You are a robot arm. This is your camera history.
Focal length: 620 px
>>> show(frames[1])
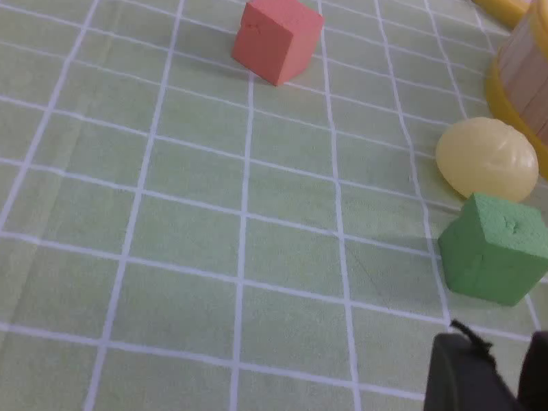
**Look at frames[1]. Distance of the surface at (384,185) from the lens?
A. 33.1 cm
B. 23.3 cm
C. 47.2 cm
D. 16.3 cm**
A

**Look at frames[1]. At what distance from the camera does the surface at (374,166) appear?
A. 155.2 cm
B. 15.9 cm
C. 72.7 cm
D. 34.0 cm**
D

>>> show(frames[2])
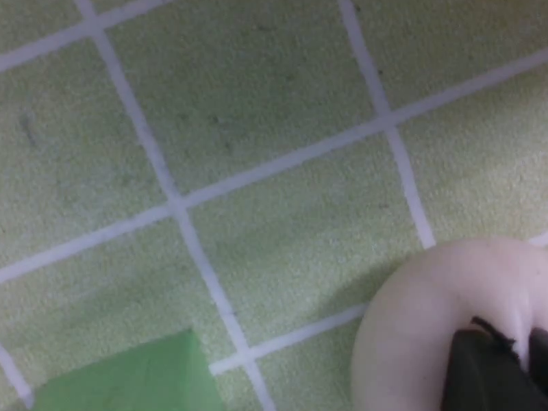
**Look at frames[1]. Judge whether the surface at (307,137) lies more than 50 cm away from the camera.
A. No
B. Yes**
A

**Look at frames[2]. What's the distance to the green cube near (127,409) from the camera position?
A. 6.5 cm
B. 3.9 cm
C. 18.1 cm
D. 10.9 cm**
D

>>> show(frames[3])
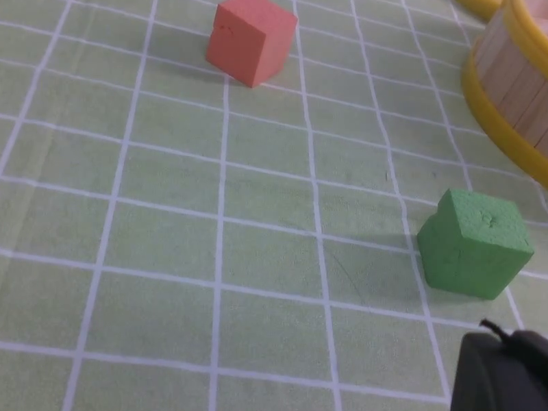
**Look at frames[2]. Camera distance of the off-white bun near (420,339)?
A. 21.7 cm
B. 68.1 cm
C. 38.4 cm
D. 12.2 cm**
D

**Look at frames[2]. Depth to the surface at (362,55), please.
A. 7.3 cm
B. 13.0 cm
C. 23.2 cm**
B

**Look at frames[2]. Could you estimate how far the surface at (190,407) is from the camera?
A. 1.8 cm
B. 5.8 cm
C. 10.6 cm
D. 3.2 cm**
C

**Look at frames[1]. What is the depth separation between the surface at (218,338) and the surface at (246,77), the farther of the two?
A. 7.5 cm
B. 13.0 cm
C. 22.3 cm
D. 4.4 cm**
B

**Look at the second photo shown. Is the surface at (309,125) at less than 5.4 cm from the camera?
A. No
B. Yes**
A

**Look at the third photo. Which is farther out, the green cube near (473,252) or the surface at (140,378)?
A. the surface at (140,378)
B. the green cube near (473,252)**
B

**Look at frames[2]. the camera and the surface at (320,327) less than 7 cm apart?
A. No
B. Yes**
A

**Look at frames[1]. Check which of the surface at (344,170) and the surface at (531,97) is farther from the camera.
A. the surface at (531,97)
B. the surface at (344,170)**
A

